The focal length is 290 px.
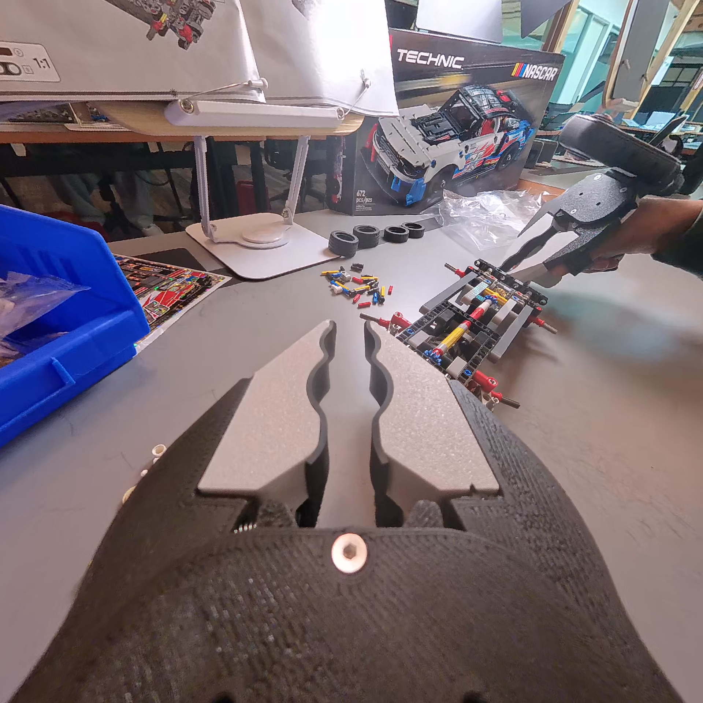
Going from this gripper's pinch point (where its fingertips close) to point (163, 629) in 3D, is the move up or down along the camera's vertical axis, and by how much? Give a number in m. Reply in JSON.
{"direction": "down", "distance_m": 0.054}

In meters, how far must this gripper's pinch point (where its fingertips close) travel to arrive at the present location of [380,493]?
0.107

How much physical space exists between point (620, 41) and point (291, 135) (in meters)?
1.029

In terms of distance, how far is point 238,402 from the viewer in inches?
3.39

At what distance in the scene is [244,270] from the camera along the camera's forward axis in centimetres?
37.9

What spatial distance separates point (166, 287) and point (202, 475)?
34.5cm

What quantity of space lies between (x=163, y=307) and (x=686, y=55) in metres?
8.339

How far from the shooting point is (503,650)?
0.040 meters

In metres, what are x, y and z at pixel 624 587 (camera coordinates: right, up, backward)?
(0.145, -0.126, -0.157)

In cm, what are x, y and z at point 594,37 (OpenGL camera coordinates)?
(371.9, 480.8, -452.2)

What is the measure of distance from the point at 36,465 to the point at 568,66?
727.0 cm

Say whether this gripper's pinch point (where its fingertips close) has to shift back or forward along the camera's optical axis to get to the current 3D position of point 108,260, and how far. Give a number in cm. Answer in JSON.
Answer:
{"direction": "forward", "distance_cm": 5.1}

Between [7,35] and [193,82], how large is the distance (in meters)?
0.120

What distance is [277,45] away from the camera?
0.317 metres

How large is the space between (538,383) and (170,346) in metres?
0.337

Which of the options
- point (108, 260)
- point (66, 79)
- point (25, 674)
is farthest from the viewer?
point (66, 79)

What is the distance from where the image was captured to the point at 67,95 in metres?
0.229

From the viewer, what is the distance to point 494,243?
1.649 feet

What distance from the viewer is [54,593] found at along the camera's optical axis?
0.454 ft

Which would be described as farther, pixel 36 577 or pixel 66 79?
pixel 66 79

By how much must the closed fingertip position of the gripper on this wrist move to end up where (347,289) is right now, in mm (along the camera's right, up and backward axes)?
(-5, 62, -209)

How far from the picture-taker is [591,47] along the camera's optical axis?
4569mm

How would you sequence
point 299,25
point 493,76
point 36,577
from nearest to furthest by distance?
point 36,577 < point 299,25 < point 493,76

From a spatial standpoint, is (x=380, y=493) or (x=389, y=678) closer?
(x=389, y=678)

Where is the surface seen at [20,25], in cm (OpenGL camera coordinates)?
(-23.3, 23.0, -20.8)

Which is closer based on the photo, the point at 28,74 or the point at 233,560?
the point at 233,560

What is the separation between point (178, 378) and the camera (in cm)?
24.2
